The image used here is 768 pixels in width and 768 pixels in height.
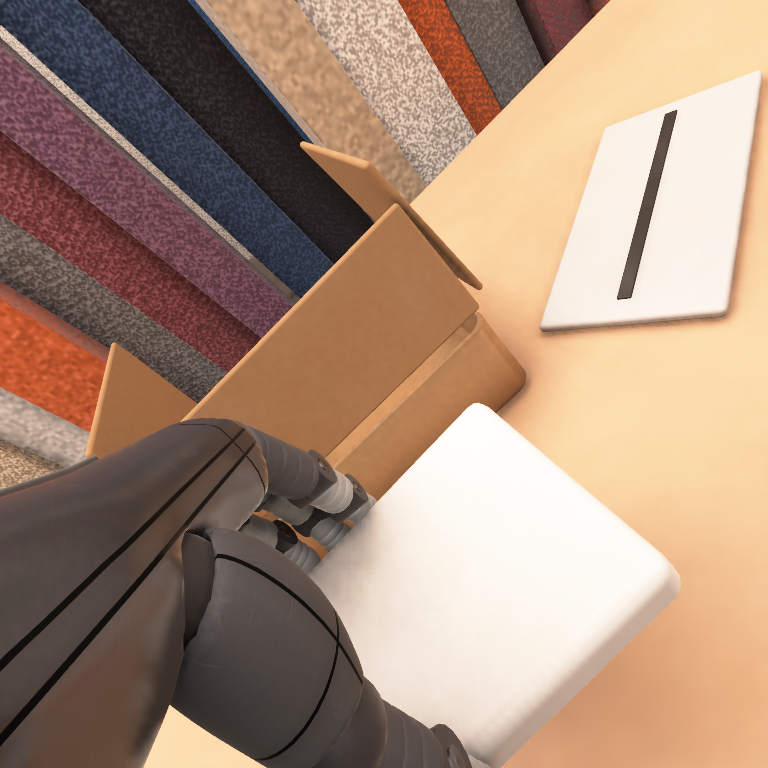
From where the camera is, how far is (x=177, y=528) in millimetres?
71

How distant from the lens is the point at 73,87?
1.675 feet

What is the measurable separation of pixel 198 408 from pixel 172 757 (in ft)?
0.799

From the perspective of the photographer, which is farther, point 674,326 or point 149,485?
point 674,326

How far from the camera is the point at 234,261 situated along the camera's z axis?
616mm

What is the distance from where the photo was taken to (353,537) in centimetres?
16.6

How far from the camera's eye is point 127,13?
510 mm

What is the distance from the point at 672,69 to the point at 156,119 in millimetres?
515

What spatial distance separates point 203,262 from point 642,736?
60.2 cm

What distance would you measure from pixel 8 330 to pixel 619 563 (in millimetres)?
676

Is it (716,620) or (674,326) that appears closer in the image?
(716,620)

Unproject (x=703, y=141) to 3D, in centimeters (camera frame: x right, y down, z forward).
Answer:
(20.3, -15.4, 30.8)

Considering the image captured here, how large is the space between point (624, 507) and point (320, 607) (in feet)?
0.615

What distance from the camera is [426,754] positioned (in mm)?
90

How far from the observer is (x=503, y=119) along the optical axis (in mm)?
517

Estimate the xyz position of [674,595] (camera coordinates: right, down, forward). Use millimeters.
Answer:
(66, 48, 110)

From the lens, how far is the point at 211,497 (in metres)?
0.084

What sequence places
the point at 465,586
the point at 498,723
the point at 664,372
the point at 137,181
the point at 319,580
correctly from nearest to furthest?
the point at 498,723, the point at 465,586, the point at 319,580, the point at 664,372, the point at 137,181

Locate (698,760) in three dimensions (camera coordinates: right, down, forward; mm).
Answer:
(105, 126, 162)

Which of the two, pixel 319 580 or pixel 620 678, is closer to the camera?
pixel 319 580

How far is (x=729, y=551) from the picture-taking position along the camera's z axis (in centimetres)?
18.8

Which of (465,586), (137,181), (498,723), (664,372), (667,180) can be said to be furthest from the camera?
(137,181)

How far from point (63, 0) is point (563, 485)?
646 mm
